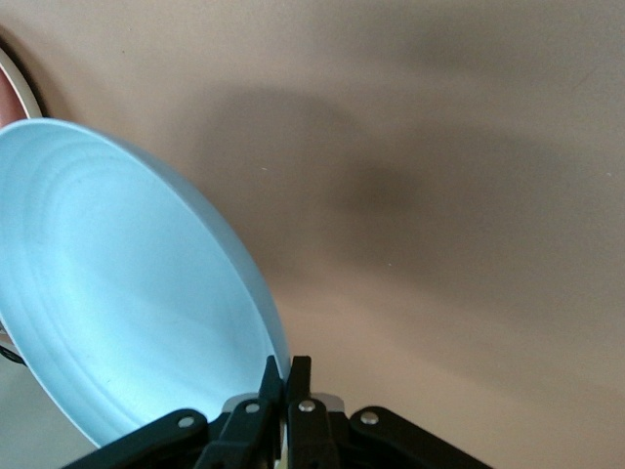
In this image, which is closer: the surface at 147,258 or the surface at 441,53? The surface at 147,258.
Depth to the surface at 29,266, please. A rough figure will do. Roughly 9 inches.
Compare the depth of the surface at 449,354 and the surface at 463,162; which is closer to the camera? The surface at 463,162.
